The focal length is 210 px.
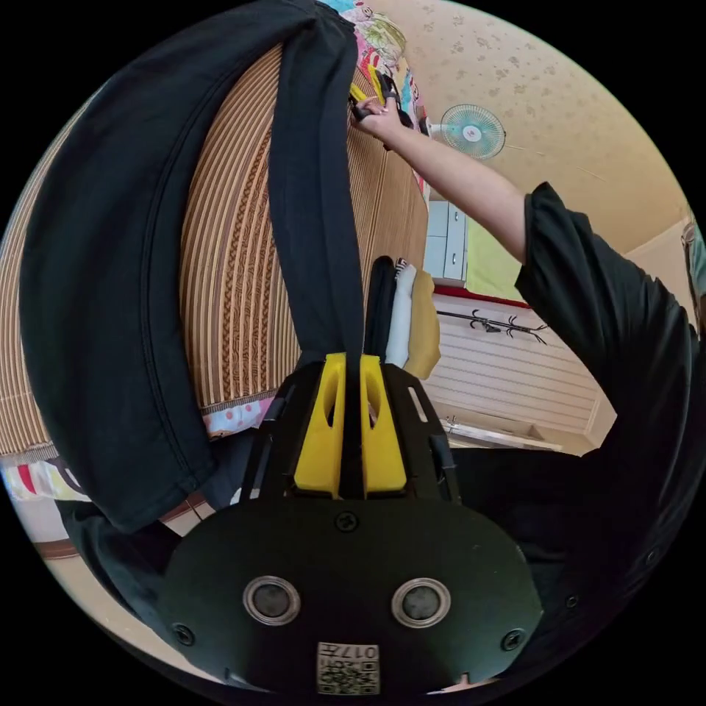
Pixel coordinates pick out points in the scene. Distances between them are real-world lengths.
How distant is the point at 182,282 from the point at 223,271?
0.163ft

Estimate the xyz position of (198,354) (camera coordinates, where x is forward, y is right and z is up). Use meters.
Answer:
(0.187, -0.174, 0.007)

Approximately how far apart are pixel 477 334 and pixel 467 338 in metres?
0.14

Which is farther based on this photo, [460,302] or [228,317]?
[460,302]

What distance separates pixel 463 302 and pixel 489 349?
0.68 metres

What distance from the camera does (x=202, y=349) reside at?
191 millimetres

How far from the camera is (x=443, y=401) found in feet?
8.90

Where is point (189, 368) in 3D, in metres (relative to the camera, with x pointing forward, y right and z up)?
(0.173, -0.175, -0.008)

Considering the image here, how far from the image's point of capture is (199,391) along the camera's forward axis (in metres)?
0.19

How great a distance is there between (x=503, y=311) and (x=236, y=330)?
267.5 cm

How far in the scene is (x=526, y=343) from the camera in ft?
6.77

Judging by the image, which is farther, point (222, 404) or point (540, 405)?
point (540, 405)

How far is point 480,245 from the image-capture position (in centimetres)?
182.8

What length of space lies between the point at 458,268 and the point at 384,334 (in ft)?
5.99

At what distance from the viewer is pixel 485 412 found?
2.48m

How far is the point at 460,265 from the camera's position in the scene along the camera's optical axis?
6.038 feet

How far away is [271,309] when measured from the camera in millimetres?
270

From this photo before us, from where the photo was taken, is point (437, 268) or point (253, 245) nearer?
point (253, 245)

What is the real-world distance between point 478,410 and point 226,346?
3.02 metres

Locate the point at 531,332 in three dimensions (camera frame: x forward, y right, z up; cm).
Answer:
(195.5, 209.2, 35.2)

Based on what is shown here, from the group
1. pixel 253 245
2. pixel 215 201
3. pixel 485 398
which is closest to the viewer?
pixel 215 201

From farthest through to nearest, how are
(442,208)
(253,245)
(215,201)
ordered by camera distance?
(442,208), (253,245), (215,201)

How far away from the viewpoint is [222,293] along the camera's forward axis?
0.20 metres
